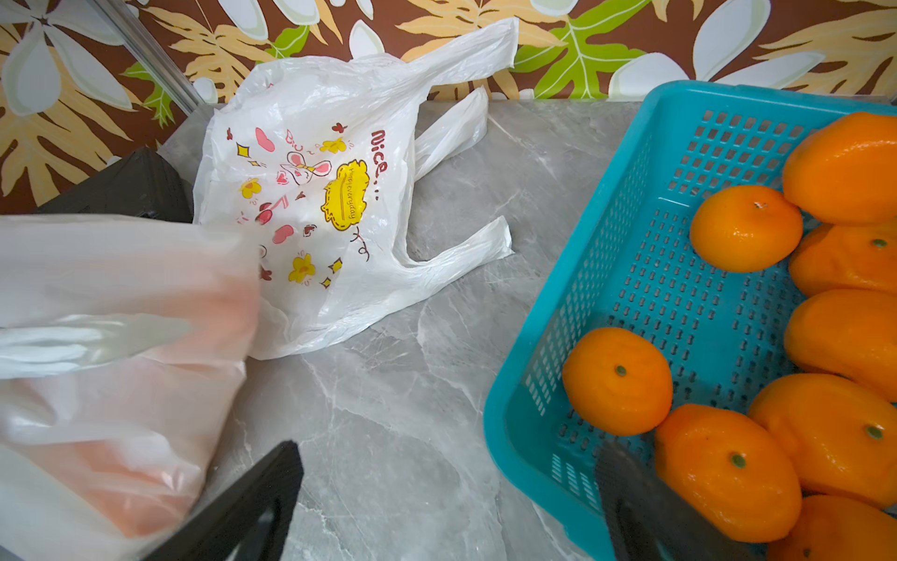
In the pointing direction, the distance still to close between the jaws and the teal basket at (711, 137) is 0.258 meters.
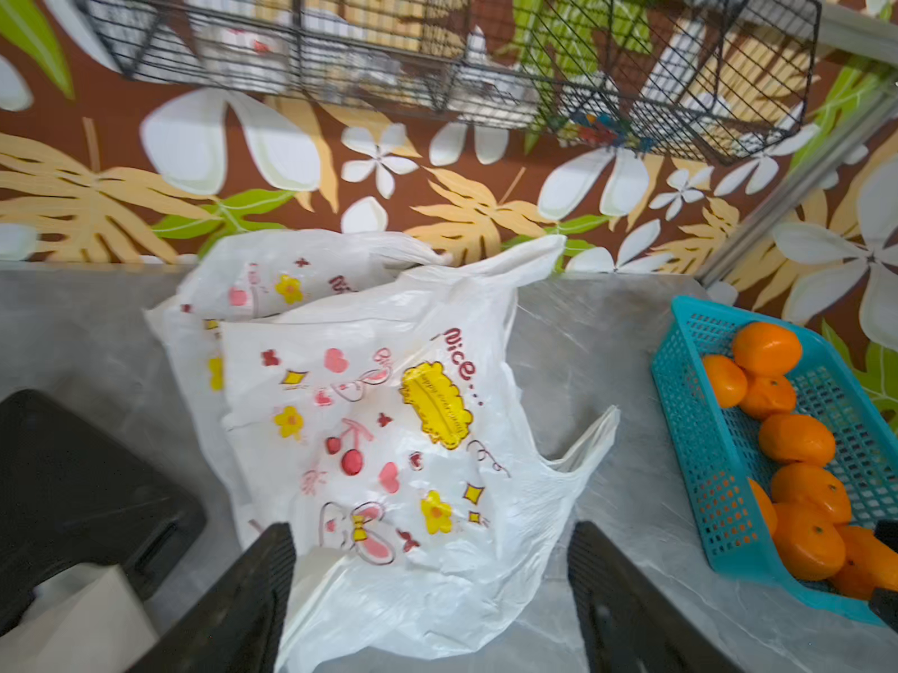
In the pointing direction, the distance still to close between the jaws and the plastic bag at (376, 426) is 0.262 meters.
